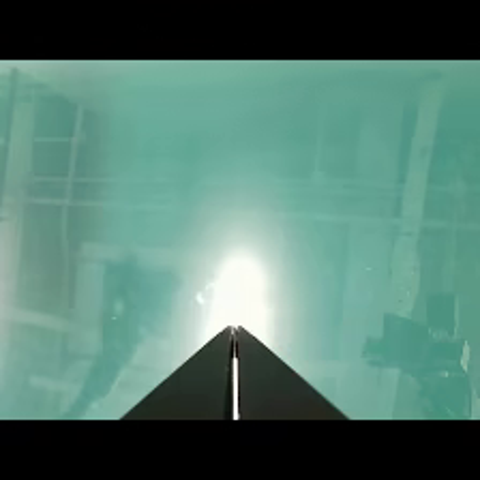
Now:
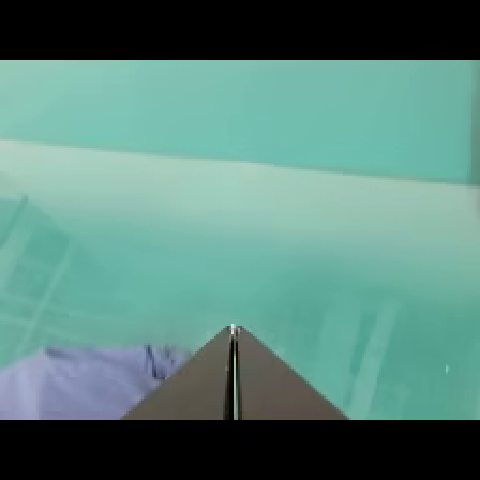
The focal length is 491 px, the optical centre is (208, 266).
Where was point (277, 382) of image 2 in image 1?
on the gripper
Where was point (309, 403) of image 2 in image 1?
on the gripper
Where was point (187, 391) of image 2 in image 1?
on the gripper
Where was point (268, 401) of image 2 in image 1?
on the gripper
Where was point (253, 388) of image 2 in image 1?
on the gripper
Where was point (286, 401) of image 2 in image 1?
on the gripper
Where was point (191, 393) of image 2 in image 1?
on the gripper
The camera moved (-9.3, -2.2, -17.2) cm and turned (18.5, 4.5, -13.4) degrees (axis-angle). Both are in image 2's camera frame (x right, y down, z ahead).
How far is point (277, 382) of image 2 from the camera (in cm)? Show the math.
In image 1: it moves with the camera, so can't triangulate
Depth ≈ 12.1 cm
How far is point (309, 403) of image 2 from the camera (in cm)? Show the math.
In image 1: it moves with the camera, so can't triangulate
Depth ≈ 11.0 cm
